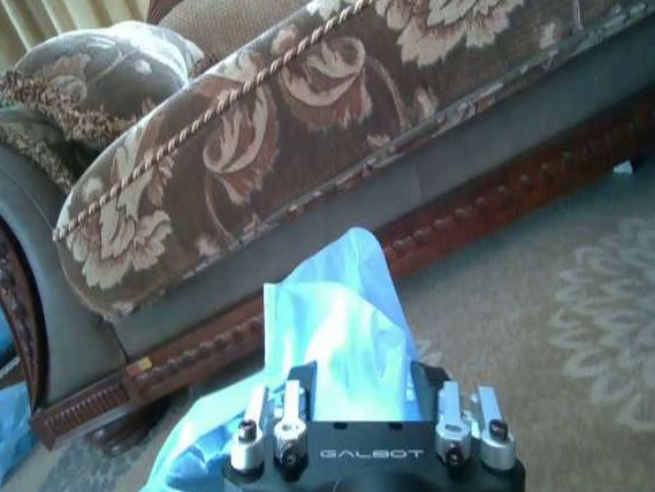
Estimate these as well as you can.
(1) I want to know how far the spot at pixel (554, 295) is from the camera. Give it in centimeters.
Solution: 62.5 cm
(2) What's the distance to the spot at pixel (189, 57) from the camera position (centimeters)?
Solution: 124.1 cm
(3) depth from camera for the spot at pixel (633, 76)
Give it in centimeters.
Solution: 62.4 cm
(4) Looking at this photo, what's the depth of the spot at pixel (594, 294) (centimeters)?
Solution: 58.7 cm
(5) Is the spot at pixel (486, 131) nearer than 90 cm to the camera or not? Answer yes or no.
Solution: yes
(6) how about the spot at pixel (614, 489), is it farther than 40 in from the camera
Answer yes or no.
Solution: no
